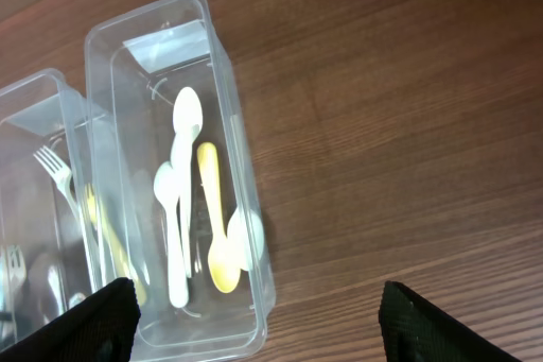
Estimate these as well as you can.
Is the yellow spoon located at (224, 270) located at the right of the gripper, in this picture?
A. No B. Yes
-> A
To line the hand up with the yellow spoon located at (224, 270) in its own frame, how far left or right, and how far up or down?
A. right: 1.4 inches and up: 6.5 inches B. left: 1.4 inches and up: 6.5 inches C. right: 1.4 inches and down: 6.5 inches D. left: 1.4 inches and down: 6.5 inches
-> D
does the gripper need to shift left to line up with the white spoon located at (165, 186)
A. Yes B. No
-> A
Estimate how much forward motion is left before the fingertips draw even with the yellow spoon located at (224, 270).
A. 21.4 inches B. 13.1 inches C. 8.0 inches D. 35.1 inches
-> C
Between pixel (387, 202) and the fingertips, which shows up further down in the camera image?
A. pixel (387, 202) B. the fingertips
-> B
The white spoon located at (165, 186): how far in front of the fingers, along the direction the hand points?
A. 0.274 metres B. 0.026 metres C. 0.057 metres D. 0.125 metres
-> A
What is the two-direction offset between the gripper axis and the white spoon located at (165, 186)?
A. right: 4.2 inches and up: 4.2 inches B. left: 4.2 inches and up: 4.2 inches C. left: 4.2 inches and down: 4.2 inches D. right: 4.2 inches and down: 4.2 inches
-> C
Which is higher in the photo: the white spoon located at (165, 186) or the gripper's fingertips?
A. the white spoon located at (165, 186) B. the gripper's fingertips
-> A
